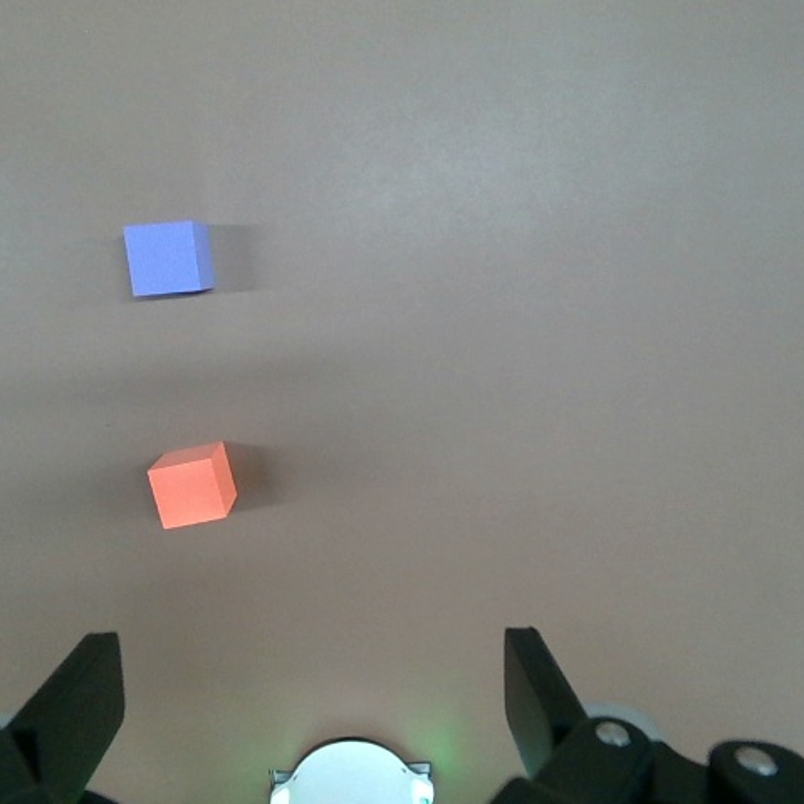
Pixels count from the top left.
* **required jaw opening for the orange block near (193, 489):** 75mm
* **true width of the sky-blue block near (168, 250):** 71mm
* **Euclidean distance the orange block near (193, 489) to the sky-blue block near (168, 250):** 218mm
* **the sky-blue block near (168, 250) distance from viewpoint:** 558mm
